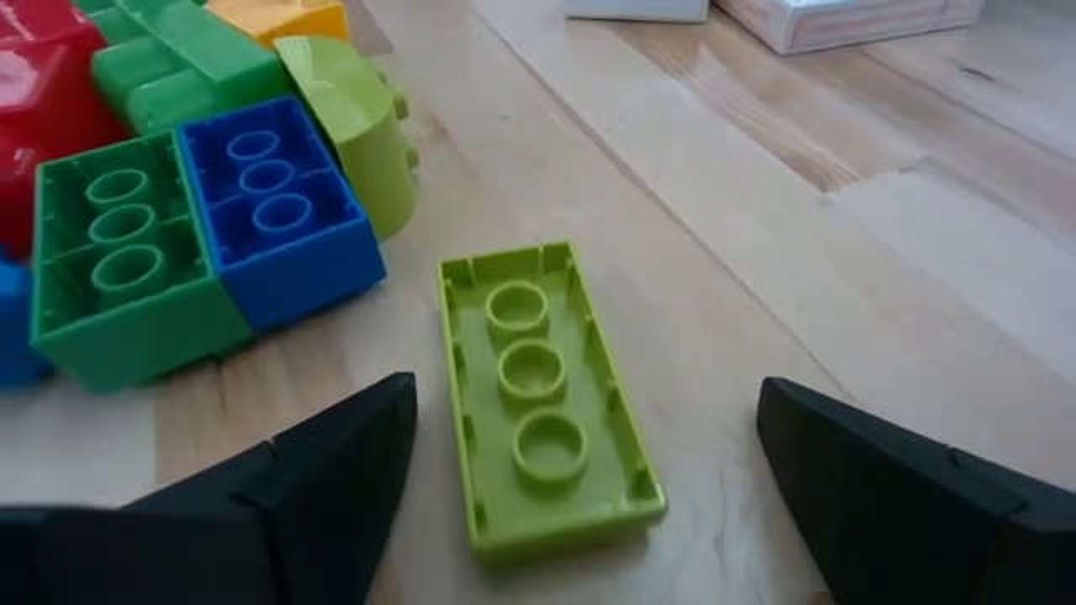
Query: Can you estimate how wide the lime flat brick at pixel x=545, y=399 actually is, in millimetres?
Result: 31 millimetres
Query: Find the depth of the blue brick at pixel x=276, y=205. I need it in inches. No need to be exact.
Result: 5 inches
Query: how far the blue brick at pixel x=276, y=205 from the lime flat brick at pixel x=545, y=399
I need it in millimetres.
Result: 70 millimetres
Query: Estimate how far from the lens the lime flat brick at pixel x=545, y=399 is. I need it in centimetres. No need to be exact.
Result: 10 centimetres
